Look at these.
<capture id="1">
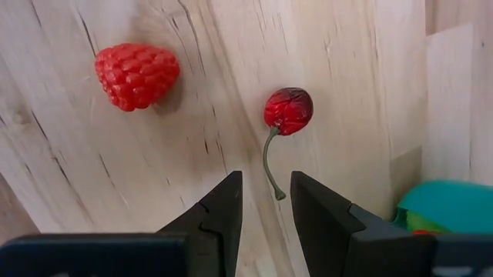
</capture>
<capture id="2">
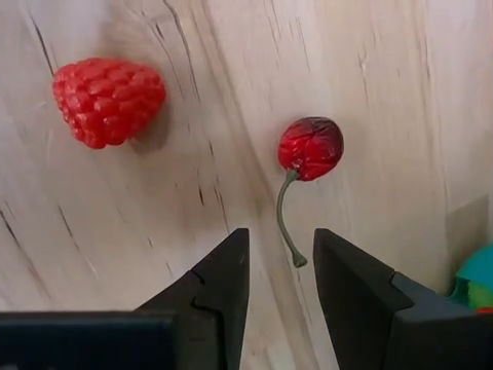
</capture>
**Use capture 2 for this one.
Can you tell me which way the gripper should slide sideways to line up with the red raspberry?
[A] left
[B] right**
[A] left

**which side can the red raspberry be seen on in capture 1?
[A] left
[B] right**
[A] left

